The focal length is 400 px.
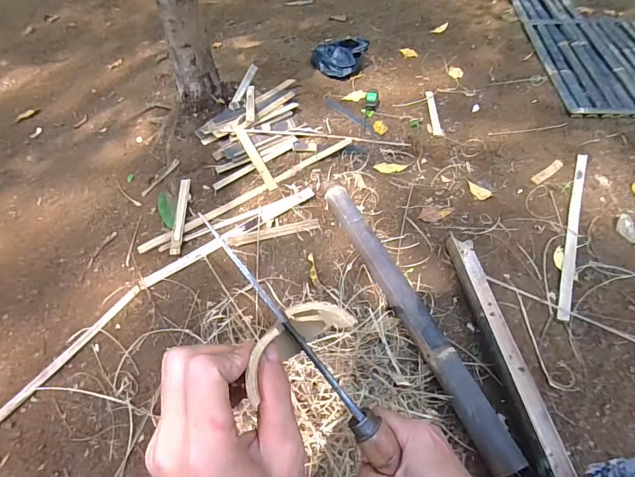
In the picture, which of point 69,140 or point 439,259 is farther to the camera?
point 69,140

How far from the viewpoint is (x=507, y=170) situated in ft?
3.93

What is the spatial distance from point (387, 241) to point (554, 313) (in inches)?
15.98

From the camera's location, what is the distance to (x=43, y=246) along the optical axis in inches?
42.96

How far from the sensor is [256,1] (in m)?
2.21

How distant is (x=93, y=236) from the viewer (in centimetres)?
109.5

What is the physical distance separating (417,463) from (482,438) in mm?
471

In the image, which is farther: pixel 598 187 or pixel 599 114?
pixel 599 114

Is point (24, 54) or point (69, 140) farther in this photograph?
point (24, 54)

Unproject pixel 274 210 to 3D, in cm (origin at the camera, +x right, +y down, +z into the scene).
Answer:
(-11.1, -7.2, 105.1)

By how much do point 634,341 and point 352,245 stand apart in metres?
0.63

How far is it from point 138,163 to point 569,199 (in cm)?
125.6

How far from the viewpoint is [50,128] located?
1.47 metres

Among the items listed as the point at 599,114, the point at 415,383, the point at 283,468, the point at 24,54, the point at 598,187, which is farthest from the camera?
the point at 24,54

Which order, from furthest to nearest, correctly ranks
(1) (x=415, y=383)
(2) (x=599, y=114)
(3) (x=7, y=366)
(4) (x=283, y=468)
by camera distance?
1. (2) (x=599, y=114)
2. (3) (x=7, y=366)
3. (1) (x=415, y=383)
4. (4) (x=283, y=468)

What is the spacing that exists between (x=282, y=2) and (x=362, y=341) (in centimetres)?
201.8

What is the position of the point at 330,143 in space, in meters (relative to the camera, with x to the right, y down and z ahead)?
(0.037, -0.278, 1.179)

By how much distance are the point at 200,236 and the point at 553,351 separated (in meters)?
0.86

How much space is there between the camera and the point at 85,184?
1.22 m

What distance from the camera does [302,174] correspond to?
43.37 inches

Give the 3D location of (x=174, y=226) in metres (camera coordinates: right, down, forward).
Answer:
(-0.379, -0.032, 1.065)

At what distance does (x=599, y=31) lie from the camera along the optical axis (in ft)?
5.77

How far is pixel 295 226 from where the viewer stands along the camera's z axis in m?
1.03
